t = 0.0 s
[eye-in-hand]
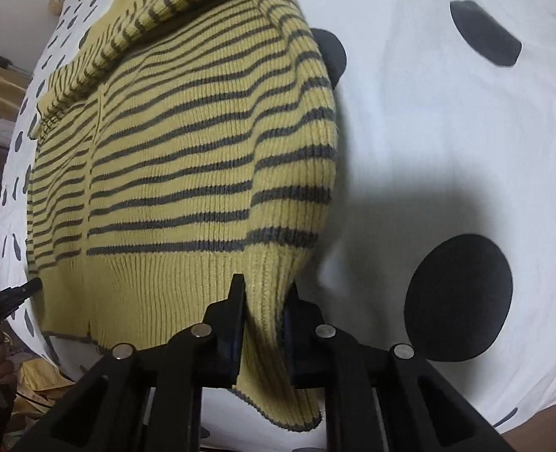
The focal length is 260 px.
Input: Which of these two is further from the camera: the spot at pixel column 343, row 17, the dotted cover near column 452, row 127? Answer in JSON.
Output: {"answer": "spot at pixel column 343, row 17"}
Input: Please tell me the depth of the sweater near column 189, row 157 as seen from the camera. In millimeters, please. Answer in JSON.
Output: {"answer_mm": 156}
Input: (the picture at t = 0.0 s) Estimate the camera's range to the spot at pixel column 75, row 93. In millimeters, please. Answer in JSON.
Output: {"answer_mm": 204}
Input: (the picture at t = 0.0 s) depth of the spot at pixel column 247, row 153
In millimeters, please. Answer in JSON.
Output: {"answer_mm": 140}
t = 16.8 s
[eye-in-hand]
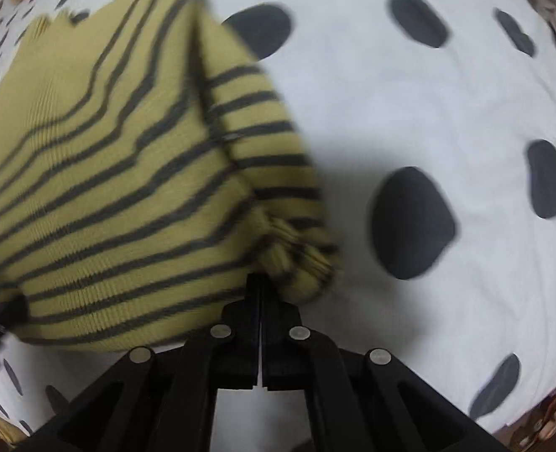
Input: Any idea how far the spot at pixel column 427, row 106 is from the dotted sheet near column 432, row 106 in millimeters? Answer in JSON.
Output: {"answer_mm": 4}
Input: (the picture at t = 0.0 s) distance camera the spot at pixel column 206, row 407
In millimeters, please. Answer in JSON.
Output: {"answer_mm": 165}
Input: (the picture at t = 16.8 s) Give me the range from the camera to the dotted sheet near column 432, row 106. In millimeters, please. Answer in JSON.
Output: {"answer_mm": 148}
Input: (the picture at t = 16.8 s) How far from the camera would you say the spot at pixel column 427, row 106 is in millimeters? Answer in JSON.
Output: {"answer_mm": 149}
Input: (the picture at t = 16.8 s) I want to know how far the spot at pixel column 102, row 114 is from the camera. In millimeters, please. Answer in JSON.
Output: {"answer_mm": 135}
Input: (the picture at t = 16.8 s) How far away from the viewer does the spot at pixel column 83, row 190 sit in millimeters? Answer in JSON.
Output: {"answer_mm": 131}
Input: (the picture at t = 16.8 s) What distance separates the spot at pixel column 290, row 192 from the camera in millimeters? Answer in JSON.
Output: {"answer_mm": 144}
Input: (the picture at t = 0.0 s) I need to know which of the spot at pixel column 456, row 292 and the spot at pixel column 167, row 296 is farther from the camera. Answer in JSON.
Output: {"answer": "spot at pixel column 167, row 296"}
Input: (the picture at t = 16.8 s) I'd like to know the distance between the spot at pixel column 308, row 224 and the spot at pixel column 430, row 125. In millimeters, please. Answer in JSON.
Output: {"answer_mm": 114}
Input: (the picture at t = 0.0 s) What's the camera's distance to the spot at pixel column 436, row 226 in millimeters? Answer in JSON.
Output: {"answer_mm": 113}
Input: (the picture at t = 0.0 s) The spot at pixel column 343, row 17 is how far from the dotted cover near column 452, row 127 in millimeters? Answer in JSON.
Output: {"answer_mm": 113}
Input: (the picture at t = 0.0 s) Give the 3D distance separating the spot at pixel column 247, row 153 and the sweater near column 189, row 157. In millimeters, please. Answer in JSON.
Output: {"answer_mm": 44}
